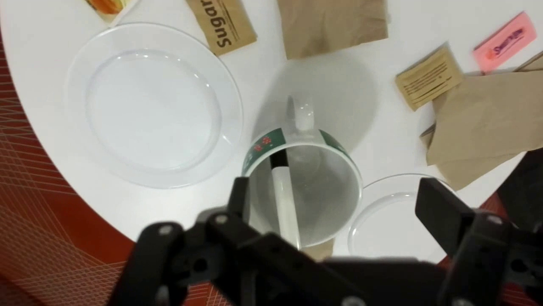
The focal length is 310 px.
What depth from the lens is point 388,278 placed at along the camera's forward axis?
8.8 cm

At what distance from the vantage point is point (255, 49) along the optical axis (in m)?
0.323

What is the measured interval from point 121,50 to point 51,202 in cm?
54.2

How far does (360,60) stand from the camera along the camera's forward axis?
1.104ft

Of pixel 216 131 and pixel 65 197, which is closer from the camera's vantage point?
pixel 216 131

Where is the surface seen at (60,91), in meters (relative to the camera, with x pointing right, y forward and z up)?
(-0.225, 0.328, 0.066)

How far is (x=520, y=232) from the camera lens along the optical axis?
117mm

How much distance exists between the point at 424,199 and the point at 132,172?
1.070 ft

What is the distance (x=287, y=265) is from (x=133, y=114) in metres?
0.309

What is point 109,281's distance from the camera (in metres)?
0.780

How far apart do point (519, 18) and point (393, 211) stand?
25.9 cm

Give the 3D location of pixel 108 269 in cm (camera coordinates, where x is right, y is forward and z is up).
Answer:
(-40.6, 76.4, -28.3)

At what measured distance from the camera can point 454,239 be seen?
0.419 ft

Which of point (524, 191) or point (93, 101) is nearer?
point (93, 101)

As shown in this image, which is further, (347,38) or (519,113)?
(519,113)

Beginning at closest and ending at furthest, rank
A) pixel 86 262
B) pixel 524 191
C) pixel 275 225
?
pixel 275 225, pixel 86 262, pixel 524 191

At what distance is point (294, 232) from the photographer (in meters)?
0.310

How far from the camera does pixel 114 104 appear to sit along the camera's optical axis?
335mm

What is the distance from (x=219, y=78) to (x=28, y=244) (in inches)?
27.96

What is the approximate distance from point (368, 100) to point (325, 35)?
9.2cm

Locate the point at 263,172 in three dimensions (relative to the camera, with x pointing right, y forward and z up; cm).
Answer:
(-1.2, 37.7, -2.2)

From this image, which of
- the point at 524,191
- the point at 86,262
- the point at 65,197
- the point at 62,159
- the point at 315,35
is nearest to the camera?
the point at 315,35

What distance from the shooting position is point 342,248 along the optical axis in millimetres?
452
